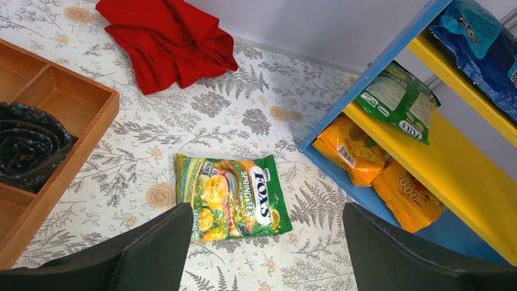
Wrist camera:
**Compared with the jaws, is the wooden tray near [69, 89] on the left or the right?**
left

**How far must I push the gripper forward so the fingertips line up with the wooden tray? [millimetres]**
271

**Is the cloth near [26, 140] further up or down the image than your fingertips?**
up

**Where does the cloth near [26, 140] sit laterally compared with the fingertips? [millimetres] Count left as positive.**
+285

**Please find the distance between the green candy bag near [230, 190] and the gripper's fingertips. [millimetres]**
294

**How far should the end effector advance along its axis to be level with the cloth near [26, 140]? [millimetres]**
160

